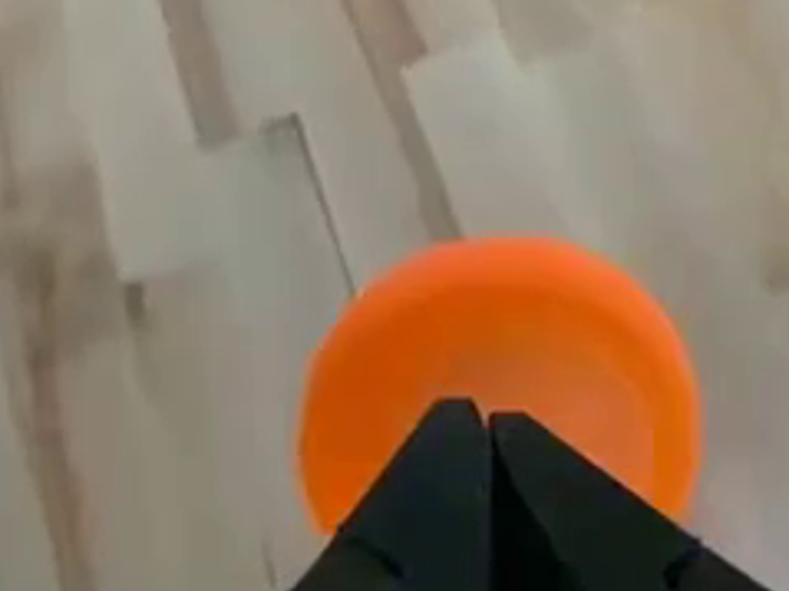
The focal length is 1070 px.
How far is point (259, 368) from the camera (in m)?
0.391
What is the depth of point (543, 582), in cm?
7.9
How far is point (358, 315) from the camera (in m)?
0.340
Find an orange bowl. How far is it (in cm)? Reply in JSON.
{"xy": [496, 371], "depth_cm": 36.4}
